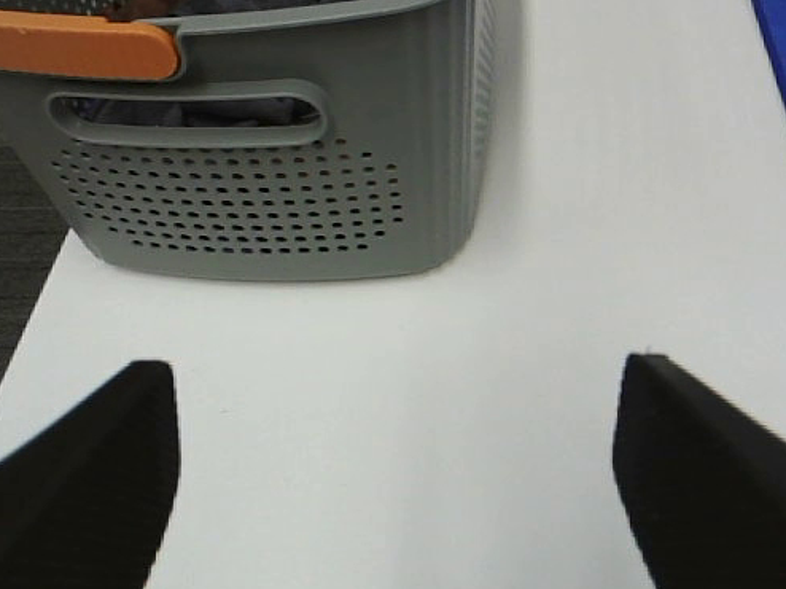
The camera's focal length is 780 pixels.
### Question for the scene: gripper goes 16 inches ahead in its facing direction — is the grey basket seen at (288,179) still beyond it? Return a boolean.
False

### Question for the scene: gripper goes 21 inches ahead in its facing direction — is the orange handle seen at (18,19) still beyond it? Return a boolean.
False

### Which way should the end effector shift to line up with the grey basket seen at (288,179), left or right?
Left.

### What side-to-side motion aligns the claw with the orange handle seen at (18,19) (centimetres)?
Left 14.1 centimetres.

